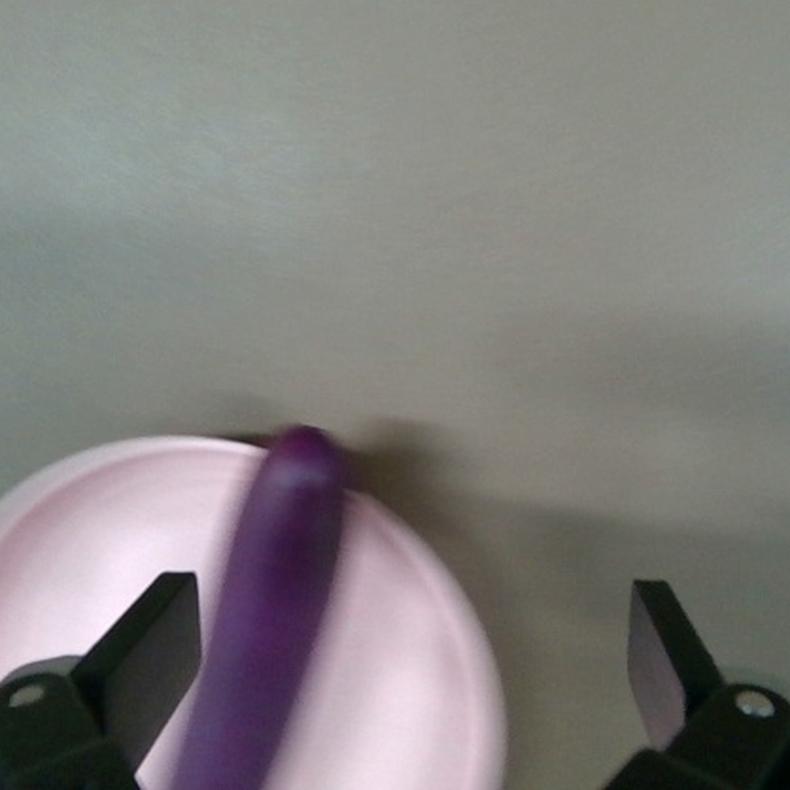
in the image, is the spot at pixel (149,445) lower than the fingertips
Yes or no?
No.
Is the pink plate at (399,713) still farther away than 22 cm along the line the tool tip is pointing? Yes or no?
No.
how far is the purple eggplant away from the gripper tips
5.9 cm.
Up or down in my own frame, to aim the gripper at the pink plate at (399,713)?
Down.
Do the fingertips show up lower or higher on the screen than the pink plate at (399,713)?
Higher.
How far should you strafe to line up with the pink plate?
Left 1.2 cm.
